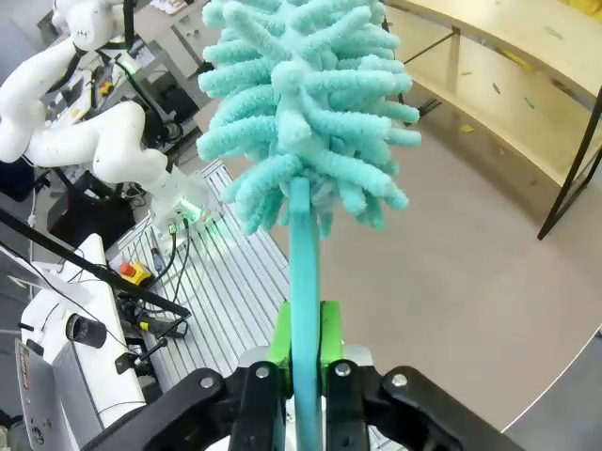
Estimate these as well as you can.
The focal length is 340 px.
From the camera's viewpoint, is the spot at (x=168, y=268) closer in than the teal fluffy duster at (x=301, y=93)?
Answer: No.
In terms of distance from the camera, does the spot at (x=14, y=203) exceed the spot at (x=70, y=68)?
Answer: Yes.
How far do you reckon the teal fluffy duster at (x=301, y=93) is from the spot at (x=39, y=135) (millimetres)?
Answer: About 953 mm.
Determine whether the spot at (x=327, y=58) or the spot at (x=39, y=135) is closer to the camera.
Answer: The spot at (x=327, y=58).
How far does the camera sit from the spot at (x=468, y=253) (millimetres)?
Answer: About 565 mm.
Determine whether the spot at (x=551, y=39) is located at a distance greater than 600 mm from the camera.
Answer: No.
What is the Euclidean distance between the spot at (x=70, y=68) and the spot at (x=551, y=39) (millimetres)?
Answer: About 960 mm.
